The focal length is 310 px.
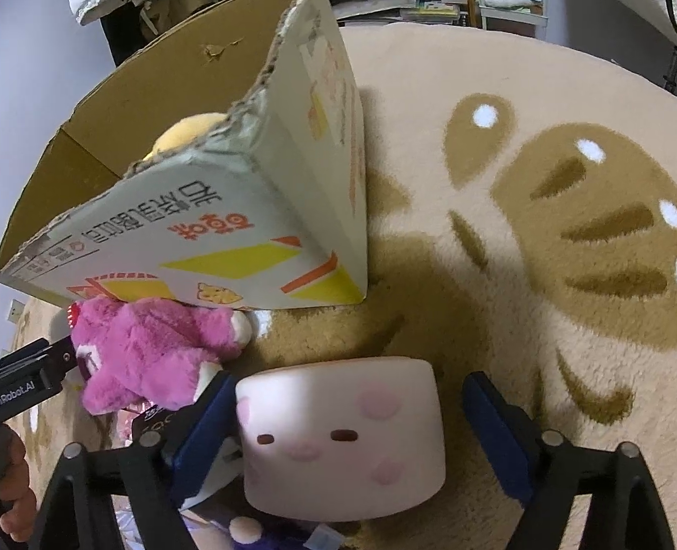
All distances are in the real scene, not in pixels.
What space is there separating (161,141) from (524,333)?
15.2 centimetres

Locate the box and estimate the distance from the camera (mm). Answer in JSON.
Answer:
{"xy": [232, 239], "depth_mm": 86}

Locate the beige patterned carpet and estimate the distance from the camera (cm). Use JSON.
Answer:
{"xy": [576, 239], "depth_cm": 12.3}

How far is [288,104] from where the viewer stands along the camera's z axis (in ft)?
0.206

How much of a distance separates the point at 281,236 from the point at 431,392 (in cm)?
6.7

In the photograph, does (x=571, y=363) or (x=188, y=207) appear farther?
(x=571, y=363)

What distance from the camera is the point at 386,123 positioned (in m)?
0.193

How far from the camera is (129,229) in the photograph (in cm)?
7.6

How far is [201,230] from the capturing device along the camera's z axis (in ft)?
0.261

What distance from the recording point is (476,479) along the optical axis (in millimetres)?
97

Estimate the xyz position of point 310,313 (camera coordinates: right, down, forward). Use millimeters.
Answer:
(-14, 19, 153)

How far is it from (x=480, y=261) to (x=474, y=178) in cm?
5.2

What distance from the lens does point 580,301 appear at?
112mm

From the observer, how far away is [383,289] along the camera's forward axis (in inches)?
5.72

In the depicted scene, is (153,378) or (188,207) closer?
(188,207)

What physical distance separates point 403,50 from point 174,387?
0.326 m

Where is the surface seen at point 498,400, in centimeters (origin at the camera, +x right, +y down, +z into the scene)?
(5.1, 4.0, 8.3)

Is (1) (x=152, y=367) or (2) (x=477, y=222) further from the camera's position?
(2) (x=477, y=222)

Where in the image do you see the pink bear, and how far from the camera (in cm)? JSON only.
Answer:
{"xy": [153, 353], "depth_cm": 10.6}

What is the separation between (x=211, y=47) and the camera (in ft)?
0.459
